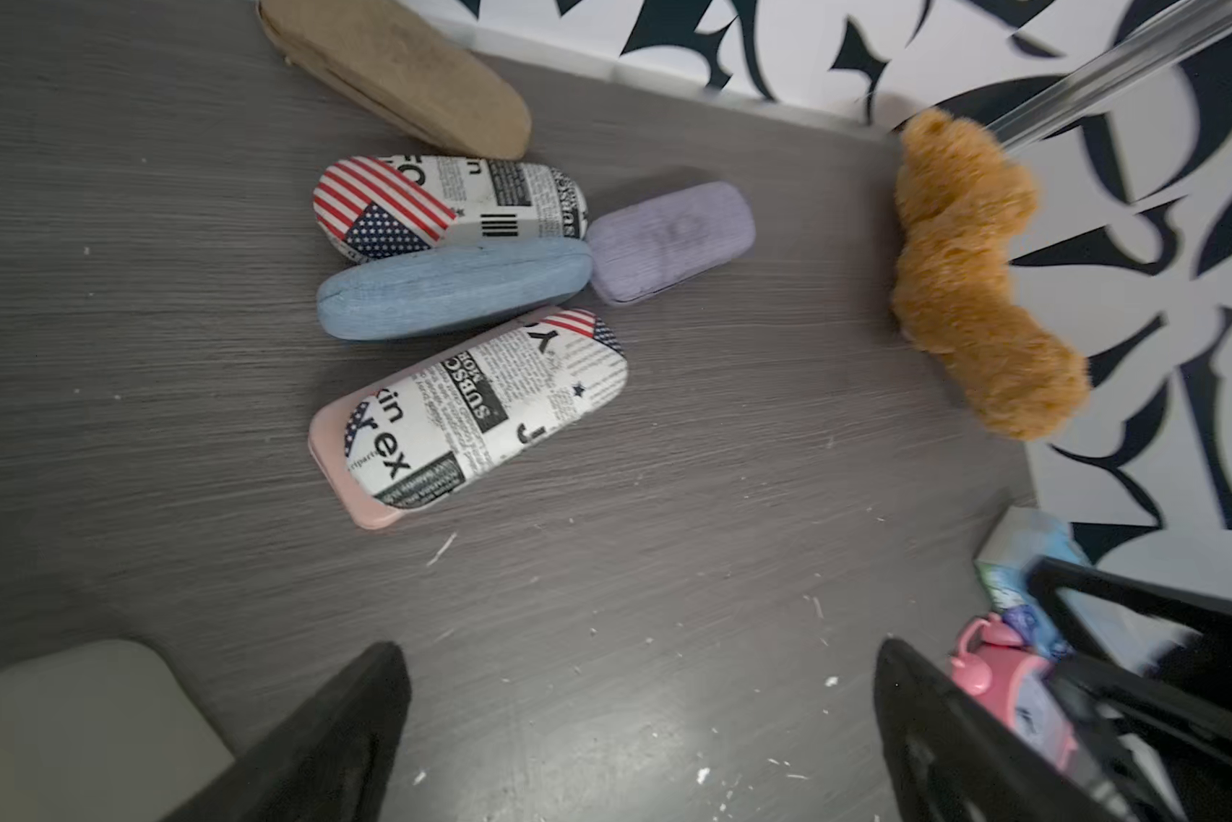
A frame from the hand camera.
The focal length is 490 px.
Suppose a half-photo thumbnail must exclude the tan case at (338,27). Which half, right or left, should it show?
right
To keep a napkin apart from the tan case at (338,27), which side of the photo, left or right, should it be placed on?
right
